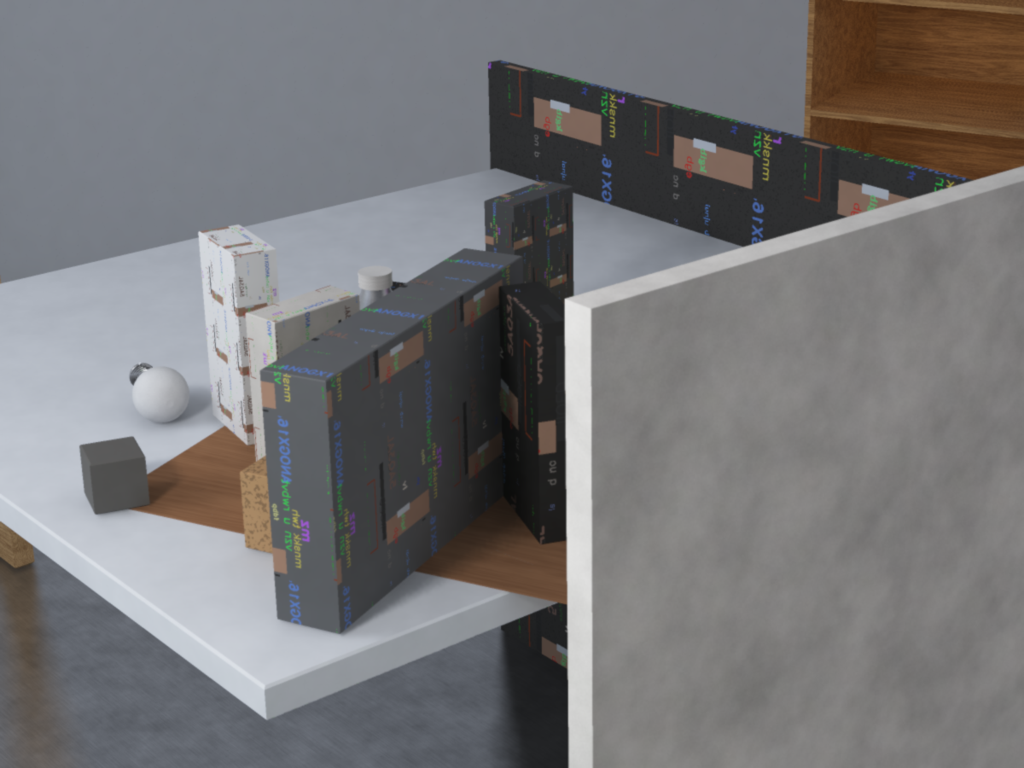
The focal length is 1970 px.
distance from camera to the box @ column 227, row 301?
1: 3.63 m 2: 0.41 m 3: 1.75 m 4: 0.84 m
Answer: 3
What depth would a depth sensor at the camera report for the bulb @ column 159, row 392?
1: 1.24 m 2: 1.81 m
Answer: 2
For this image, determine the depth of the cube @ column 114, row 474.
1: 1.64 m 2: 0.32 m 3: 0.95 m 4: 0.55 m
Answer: 1
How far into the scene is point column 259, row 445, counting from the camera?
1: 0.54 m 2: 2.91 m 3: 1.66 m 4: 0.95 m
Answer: 3
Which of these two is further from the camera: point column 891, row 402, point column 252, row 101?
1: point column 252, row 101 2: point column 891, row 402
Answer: 1
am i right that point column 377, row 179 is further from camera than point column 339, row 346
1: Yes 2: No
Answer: 1
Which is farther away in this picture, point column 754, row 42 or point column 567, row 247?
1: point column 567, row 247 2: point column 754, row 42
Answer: 2
